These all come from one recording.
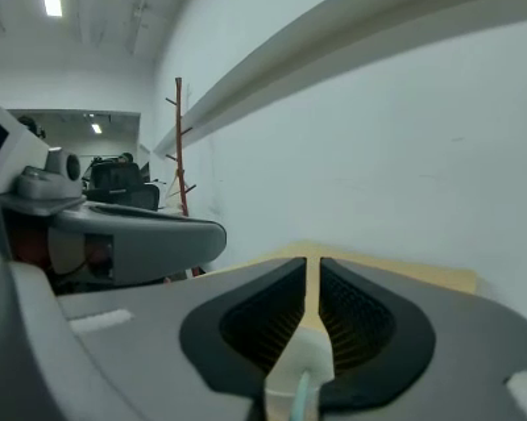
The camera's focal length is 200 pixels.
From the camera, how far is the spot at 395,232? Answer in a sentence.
Relative to the camera, the spot at 395,232 sits at a depth of 47.2 cm.
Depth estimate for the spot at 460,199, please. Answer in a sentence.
In camera coordinates, the spot at 460,199 has a depth of 31.7 cm.
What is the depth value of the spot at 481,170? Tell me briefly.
The depth of the spot at 481,170 is 26.2 cm.
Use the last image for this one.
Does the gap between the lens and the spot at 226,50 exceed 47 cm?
yes
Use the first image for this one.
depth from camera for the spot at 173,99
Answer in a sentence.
The distance from the camera to the spot at 173,99 is 160.1 cm.
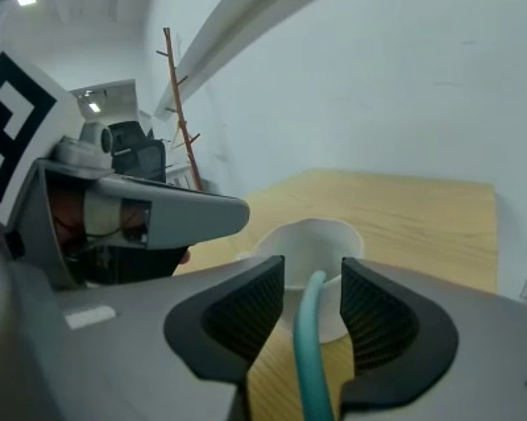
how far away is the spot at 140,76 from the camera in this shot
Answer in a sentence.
Along the camera's viewing axis, the spot at 140,76 is 256.4 cm out.
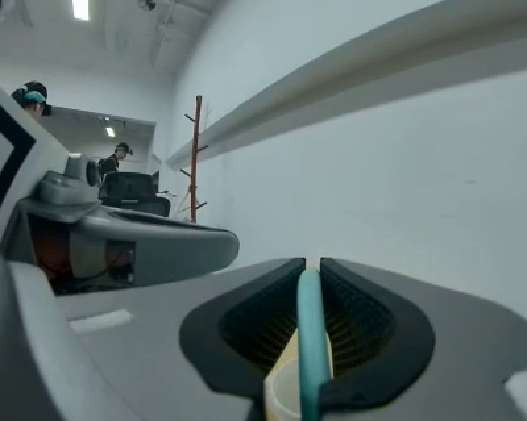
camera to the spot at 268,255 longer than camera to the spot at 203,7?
no
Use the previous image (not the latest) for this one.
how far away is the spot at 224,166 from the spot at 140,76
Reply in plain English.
Straight-line distance, the spot at 140,76 to the spot at 224,166: 268.0 cm.
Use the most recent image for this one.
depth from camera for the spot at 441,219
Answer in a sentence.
From the lens, the spot at 441,219 is about 38.0 cm away.
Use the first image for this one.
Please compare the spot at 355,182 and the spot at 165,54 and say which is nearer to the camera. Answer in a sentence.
Of the two, the spot at 355,182 and the spot at 165,54, the one nearest the camera is the spot at 355,182.
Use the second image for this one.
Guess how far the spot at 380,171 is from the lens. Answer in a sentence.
The spot at 380,171 lies at roughly 49.8 cm from the camera.
